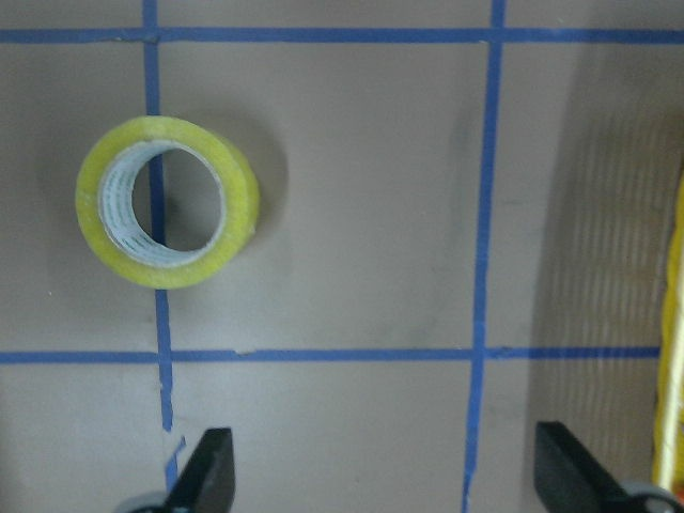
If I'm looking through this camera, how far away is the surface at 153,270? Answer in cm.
around 32.9 cm
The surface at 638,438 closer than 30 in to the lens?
yes
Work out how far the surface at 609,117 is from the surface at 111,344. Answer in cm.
around 41.4 cm
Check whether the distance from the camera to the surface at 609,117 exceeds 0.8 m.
no
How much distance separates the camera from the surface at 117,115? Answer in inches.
around 14.2 in
